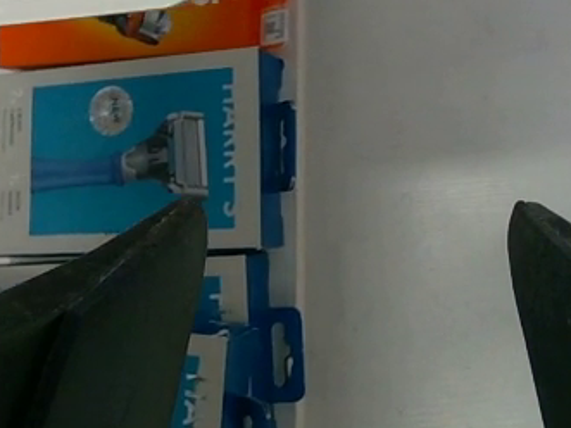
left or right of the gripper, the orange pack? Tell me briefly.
My answer: left.

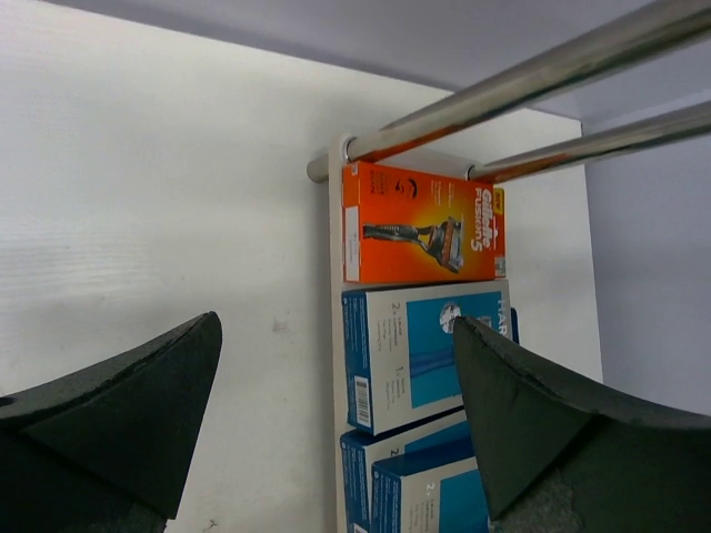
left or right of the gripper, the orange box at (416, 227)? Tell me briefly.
My answer: right.

